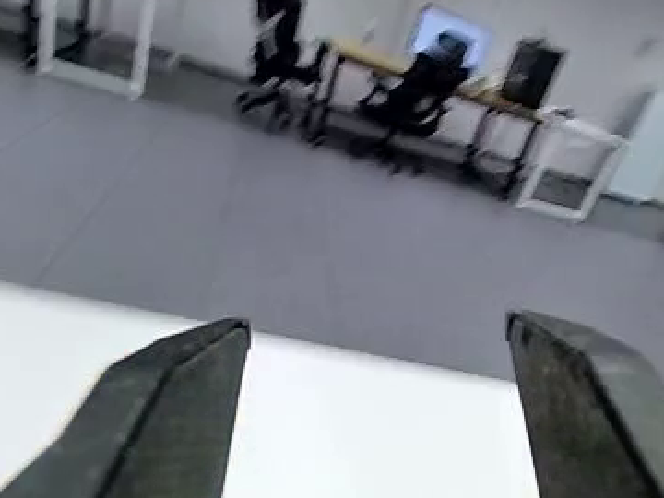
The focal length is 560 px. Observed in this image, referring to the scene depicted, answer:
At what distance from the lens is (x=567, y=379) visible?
7.1cm

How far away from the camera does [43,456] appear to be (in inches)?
2.53

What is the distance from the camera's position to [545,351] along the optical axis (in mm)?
80

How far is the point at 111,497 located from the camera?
59mm

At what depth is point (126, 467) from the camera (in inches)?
2.41
